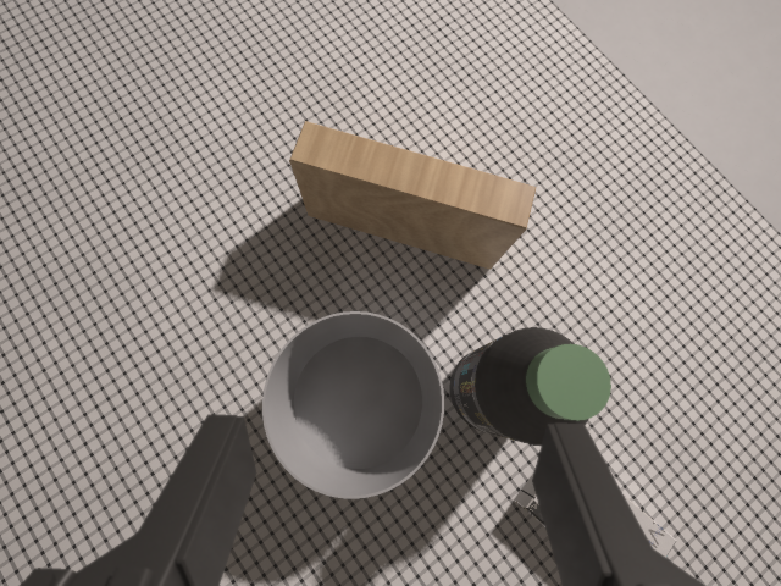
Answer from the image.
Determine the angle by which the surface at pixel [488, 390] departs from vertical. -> approx. 30°
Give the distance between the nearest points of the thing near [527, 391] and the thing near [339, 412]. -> approx. 1.5 cm
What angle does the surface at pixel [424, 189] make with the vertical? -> approx. 90°
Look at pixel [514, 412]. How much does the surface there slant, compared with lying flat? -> approx. 59°
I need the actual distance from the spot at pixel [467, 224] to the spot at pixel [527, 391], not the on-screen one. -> approx. 11.0 cm
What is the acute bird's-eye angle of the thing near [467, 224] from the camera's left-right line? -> approx. 16°
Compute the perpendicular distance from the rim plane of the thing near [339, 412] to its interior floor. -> approx. 6.8 cm
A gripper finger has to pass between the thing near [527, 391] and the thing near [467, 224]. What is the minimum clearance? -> approx. 5.7 cm
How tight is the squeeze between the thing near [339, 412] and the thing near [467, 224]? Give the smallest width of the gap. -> approx. 6.9 cm
